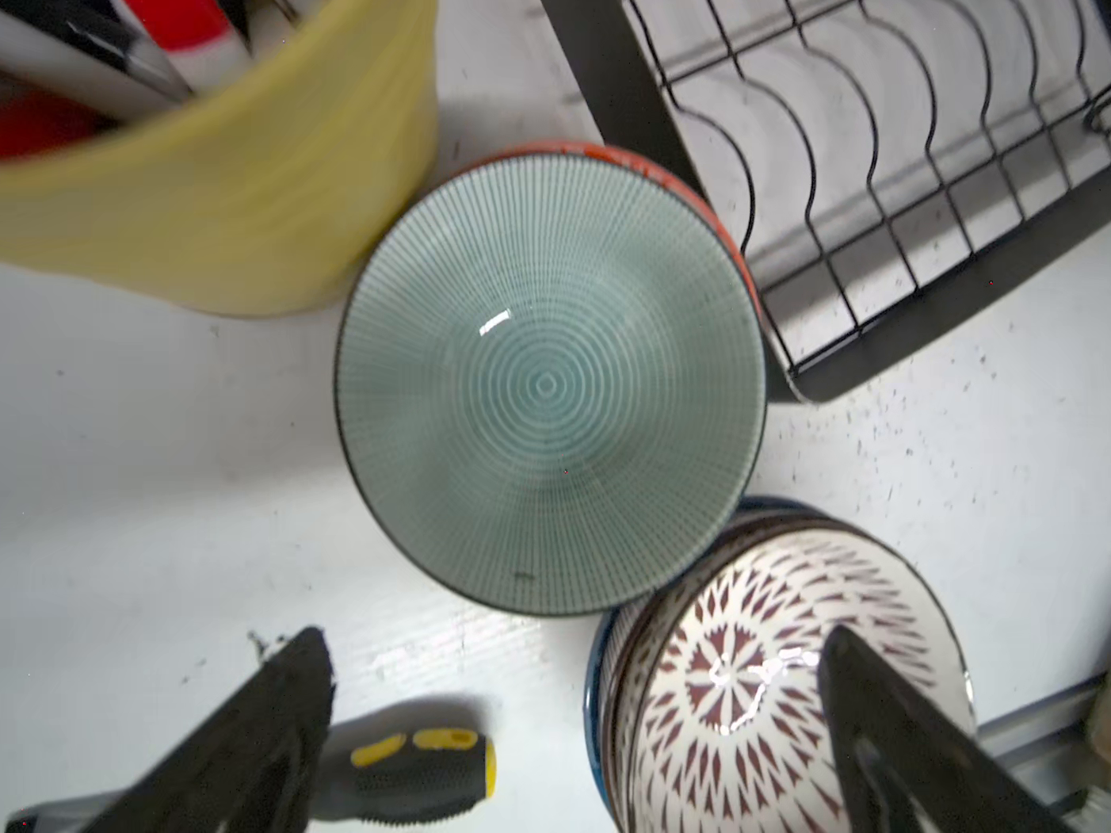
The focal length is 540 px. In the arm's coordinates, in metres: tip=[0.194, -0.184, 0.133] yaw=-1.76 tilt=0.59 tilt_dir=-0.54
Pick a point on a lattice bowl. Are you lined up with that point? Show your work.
Lattice bowl: at (762, 672)
Where the gripper would land: (524, 566)
Error right in the image: about 0.092 m
Error up in the image: about -0.051 m
Image right, in the arm's axes = (cos(yaw), sin(yaw)) = (cos(-1.76), sin(-1.76)) = (-0.188, -0.982)
Image up, in the arm's axes = (-sin(yaw), cos(yaw)) = (0.982, -0.188)
Move = error right * image right + error up * image up = 0.092 * (-0.188, -0.982) + (-0.051) * (0.982, -0.188) = (-0.067, -0.081) m
New position = tip + move = (0.194, -0.184) + (-0.067, -0.081) = (0.127, -0.265) m
Length of the move = sqrt((-0.067)^2 + (-0.081)^2) = 0.105 m
Lined up (within 0.02 m)? 0.105 >= 0.02, so no
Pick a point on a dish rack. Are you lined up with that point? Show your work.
Dish rack: at (635, 89)
Where the gripper would land: (524, 566)
Error right in the image: about 0.038 m
Error up in the image: about 0.136 m
Image right, in the arm's axes = (cos(yaw), sin(yaw)) = (cos(-1.76), sin(-1.76)) = (-0.188, -0.982)
Image up, in the arm's axes = (-sin(yaw), cos(yaw)) = (0.982, -0.188)
Move = error right * image right + error up * image up = 0.038 * (-0.188, -0.982) + 0.136 * (0.982, -0.188) = (0.126, -0.063) m
New position = tip + move = (0.194, -0.184) + (0.126, -0.063) = (0.320, -0.247) m
Length of the move = sqrt(0.126^2 + (-0.063)^2) = 0.141 m
Lined up (within 0.02 m)? 0.141 >= 0.02, so no
